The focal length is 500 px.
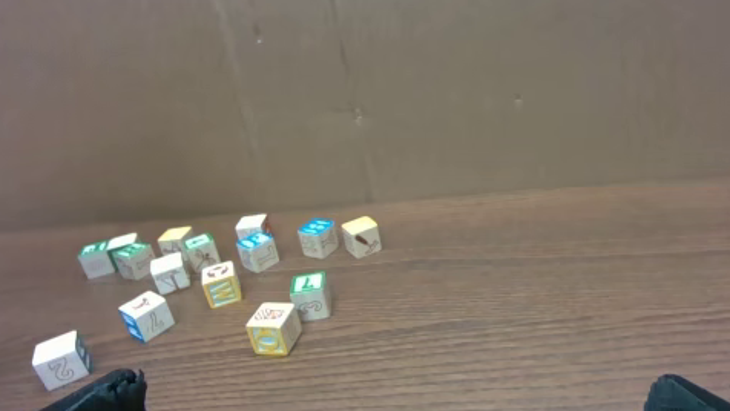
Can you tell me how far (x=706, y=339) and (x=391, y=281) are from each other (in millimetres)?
262

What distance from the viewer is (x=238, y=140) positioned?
66.9 cm

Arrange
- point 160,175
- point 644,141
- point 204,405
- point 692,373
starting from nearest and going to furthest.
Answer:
point 692,373 < point 204,405 < point 644,141 < point 160,175

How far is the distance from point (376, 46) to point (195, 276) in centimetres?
32.7

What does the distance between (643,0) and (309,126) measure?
1.318 feet

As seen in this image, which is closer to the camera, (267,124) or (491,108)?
(491,108)

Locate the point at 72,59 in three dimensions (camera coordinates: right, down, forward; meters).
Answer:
(-0.378, -0.190, 0.682)

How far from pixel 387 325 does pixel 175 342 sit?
7.53 inches

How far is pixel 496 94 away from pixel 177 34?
15.39 inches

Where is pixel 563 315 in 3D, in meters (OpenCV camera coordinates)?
(0.158, 0.087, 0.380)

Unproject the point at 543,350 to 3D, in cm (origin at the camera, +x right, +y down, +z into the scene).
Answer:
(13.1, 10.6, 35.1)

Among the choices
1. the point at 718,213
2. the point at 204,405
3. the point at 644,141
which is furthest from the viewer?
the point at 644,141

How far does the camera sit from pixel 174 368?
419 millimetres

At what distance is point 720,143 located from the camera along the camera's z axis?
1.749 feet

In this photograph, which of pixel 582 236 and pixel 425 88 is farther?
pixel 425 88

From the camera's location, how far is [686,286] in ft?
1.254

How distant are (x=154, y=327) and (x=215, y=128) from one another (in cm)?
29.5

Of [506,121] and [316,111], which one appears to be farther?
[316,111]

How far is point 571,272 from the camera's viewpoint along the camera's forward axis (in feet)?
1.417

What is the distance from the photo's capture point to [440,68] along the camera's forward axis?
57.1 centimetres

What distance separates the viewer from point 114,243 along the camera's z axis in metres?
0.609

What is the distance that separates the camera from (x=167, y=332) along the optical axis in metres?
0.471

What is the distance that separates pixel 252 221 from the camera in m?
0.592
